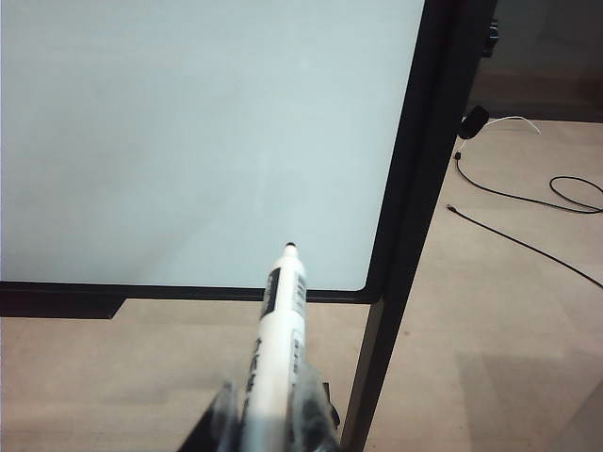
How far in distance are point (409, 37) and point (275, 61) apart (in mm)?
81

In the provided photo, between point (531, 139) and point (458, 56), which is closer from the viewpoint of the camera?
point (458, 56)

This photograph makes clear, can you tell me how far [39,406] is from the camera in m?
1.004

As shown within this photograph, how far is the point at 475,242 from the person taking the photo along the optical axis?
1.516 metres

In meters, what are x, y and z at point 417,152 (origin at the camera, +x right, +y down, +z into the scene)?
(0.076, -0.050, 0.293)

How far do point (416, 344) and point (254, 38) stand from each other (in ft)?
3.426

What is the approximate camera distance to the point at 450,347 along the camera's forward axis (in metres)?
1.149

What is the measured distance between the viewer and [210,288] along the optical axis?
1.226ft

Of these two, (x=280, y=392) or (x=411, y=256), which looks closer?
(x=280, y=392)

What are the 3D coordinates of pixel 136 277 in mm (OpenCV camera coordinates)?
(-145, 45, 365)

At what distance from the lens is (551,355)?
1145 millimetres

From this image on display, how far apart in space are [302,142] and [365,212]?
0.077m

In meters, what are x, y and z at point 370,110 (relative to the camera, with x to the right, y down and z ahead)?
(0.042, -0.075, 0.283)

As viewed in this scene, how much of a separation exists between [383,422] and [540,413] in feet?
1.231

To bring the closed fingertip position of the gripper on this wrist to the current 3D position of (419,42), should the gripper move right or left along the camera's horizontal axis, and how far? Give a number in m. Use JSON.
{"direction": "right", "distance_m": 0.076}

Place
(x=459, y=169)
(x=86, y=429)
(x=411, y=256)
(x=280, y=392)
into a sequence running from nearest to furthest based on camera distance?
(x=280, y=392)
(x=411, y=256)
(x=86, y=429)
(x=459, y=169)

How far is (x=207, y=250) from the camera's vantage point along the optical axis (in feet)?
1.152

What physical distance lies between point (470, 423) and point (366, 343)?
696 millimetres

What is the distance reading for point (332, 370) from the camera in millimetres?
1116

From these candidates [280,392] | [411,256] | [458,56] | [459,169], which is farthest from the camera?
[459,169]

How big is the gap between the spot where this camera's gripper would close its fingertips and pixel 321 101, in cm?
21.8

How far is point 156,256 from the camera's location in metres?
0.353

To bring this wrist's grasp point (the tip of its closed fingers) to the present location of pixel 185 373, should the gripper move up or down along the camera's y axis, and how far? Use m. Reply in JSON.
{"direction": "down", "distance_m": 0.341}

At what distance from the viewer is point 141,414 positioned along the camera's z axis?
1001 mm

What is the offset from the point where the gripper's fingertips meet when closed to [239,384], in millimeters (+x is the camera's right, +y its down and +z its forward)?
(-159, 363, 979)

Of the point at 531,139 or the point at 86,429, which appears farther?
the point at 531,139

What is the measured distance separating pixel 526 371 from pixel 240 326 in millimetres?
762
